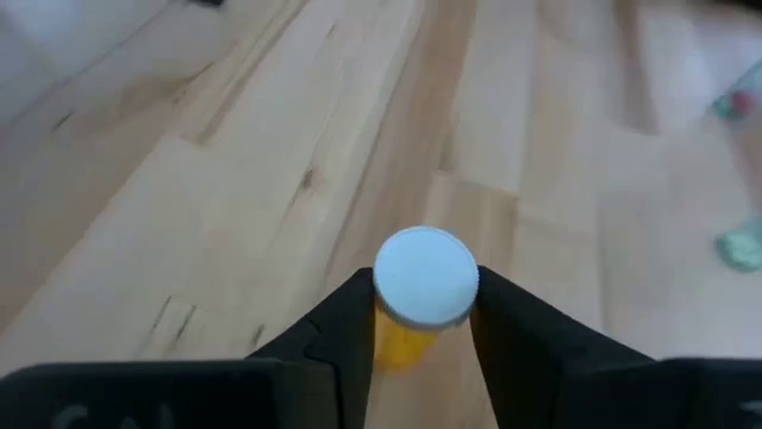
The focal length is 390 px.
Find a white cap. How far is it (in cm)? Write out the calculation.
Location: (424, 267)
Endpoints: (374, 277), (478, 277)
Size in the image = 478 - 374 = 104 px
Actual size ≈ 2.6 cm
Distance from the camera = focal length × actual size / size in the image = 390 × 2.6 / 104 = 9.8 cm
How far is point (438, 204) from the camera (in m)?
0.189
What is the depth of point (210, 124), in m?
0.194
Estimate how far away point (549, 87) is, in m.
0.250
